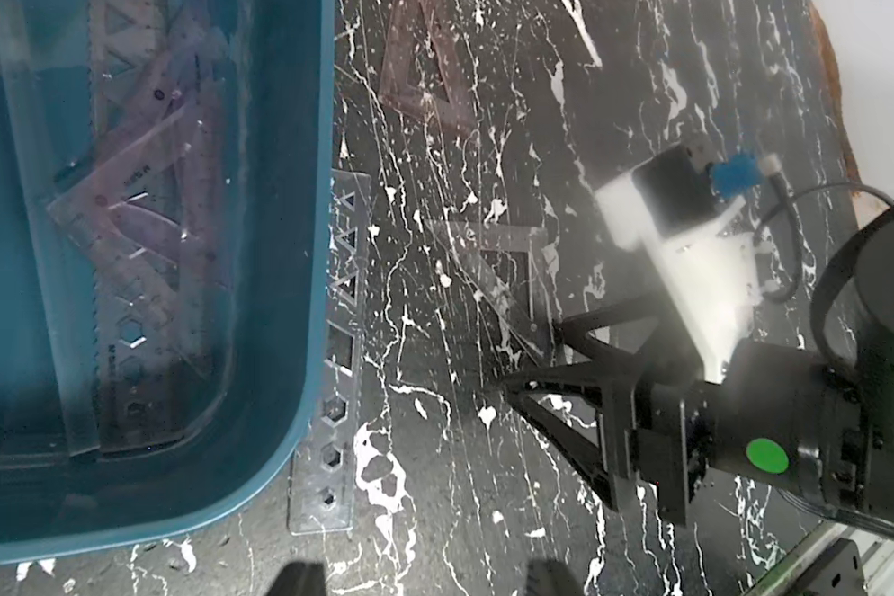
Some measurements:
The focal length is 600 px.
Does the gripper lie to the right of the purple stencil ruler seen at [138, 99] in the frame?

Yes

quick one: does the reddish set square seen at [429, 51] move right or left to get to the purple stencil ruler seen at [138, 99]?

left

